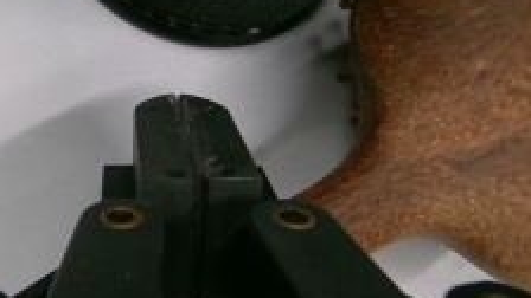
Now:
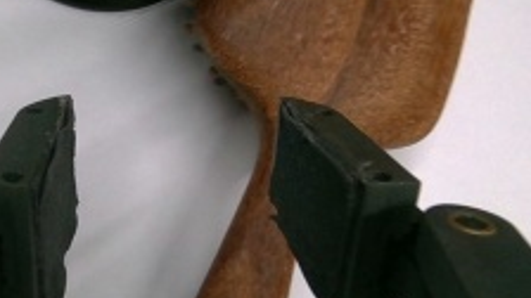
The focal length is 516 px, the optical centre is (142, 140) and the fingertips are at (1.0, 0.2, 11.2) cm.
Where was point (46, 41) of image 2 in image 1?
[128, 72]
